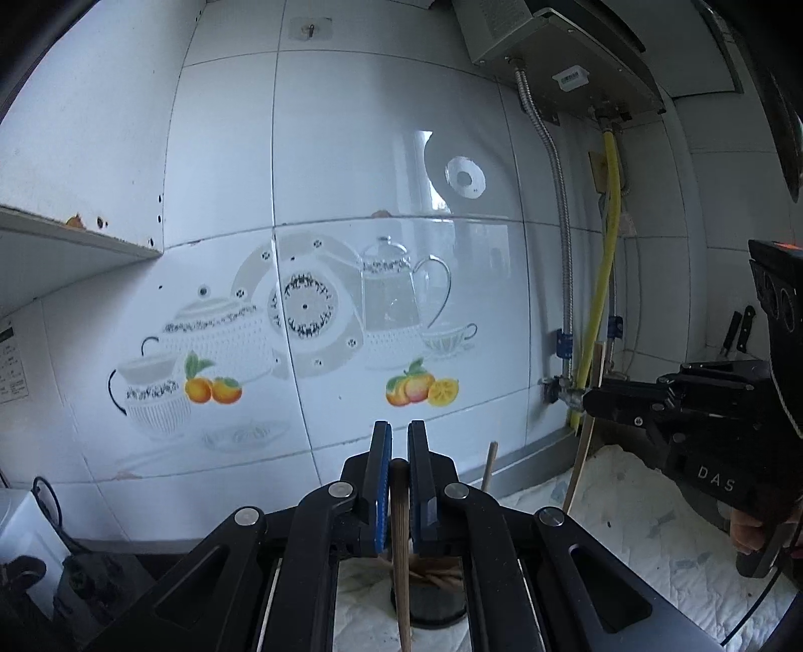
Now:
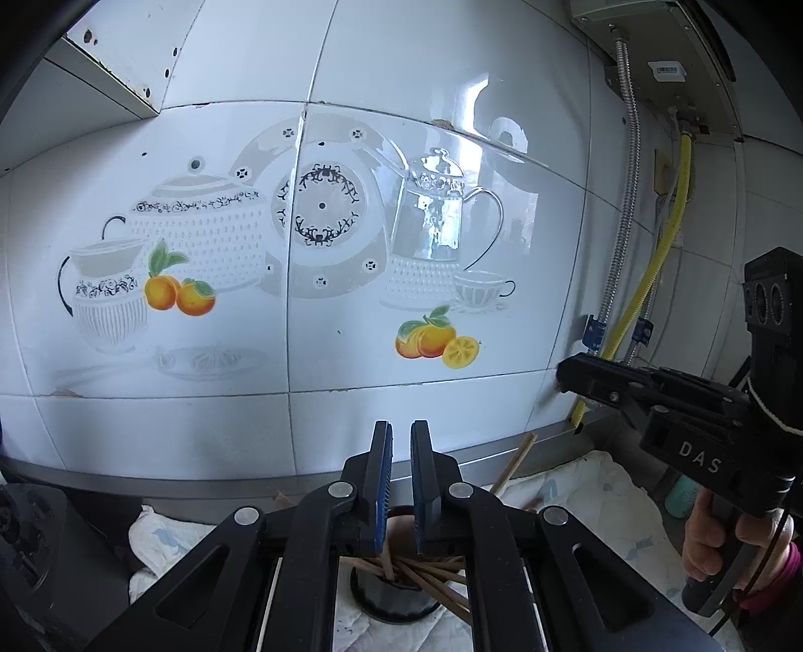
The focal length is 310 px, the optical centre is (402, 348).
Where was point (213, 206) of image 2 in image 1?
[225, 322]
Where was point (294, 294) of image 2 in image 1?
[300, 375]
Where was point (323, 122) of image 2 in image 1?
[290, 240]
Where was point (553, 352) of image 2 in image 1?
[531, 371]
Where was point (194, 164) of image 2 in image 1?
[203, 291]
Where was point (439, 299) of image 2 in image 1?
[413, 355]
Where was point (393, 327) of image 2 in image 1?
[381, 385]
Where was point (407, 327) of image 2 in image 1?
[393, 382]
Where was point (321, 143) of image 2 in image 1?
[293, 258]
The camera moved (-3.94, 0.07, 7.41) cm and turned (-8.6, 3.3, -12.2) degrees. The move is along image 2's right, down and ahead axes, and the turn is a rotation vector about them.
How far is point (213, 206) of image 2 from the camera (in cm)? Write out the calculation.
Match in image 1: (225, 322)
Lens distortion: too large to triangulate
Depth ≈ 18.3 cm
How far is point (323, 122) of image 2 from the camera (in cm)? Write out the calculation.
Match in image 1: (290, 240)
Lens distortion: too large to triangulate
Depth ≈ 18.7 cm
